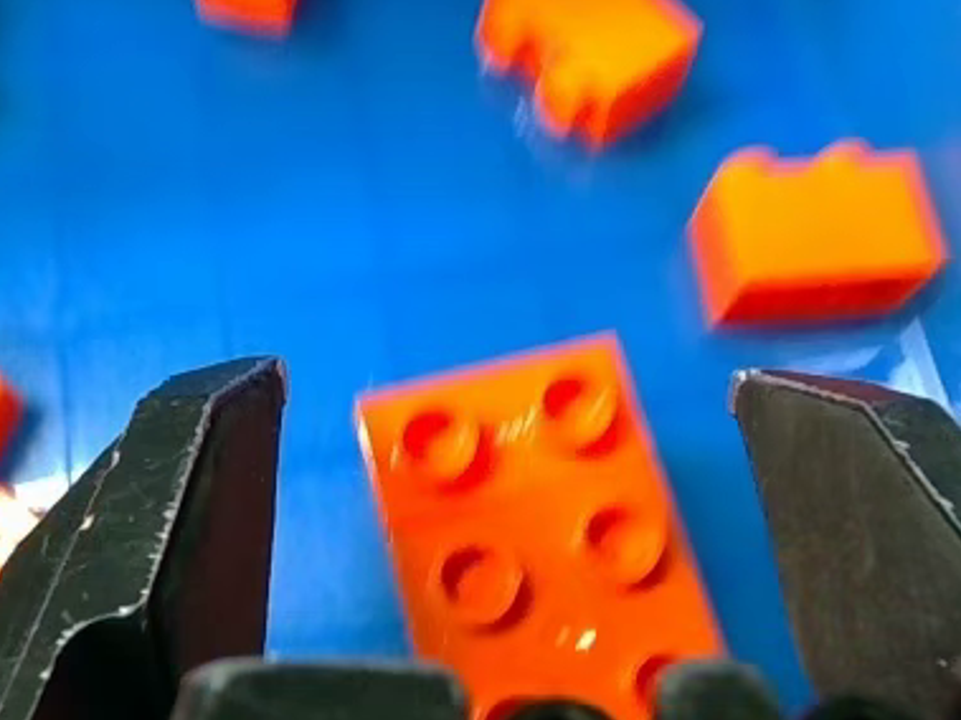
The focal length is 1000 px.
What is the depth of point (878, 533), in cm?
8.2
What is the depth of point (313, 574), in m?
0.127
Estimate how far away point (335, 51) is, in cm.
16.0
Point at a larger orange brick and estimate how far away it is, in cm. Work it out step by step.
Pixel: (531, 523)
Endpoints: (406, 613), (678, 523)
Size in the image = √((678 - 406)² + (613 - 523)²) = 287 px
True size ≈ 2.8 cm
Distance from the camera = focal length × true size / size in the image = 1000 × 2.8 / 287 = 9.8 cm
